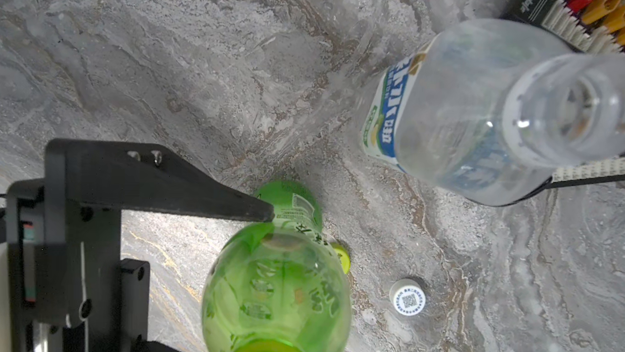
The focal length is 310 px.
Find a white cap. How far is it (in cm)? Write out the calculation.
Position in the image: (406, 293)
Opposite edges: (398, 280), (417, 313)
Span in the image = sqrt((417 - 398)^2 + (313 - 280)^2) = 38 px
Real span: about 3.4 cm
Depth = focal length * real span / span in the image = 310 * 3.4 / 38 = 27.7 cm
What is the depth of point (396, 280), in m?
0.300
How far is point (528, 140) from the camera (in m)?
0.094
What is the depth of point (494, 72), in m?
0.105
